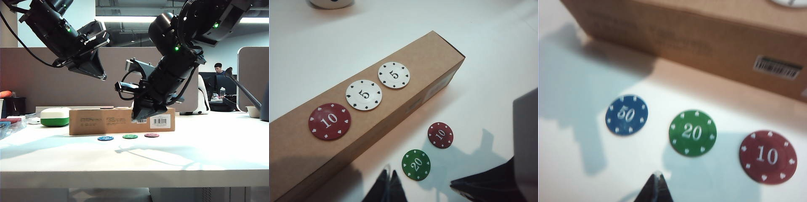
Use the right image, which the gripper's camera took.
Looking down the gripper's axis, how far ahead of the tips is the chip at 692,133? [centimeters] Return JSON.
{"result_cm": 5.5}
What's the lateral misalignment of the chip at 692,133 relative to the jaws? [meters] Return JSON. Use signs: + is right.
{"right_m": 0.022}
